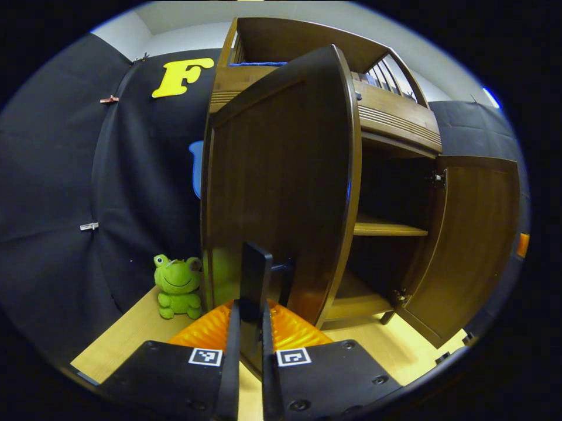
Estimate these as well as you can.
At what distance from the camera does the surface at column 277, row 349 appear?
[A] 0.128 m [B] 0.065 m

[B] 0.065 m

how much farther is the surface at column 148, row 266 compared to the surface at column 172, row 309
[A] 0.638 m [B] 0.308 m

[B] 0.308 m

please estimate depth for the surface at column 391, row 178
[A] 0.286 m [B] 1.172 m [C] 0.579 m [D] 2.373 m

[C] 0.579 m

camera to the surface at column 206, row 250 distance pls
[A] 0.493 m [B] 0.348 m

[B] 0.348 m

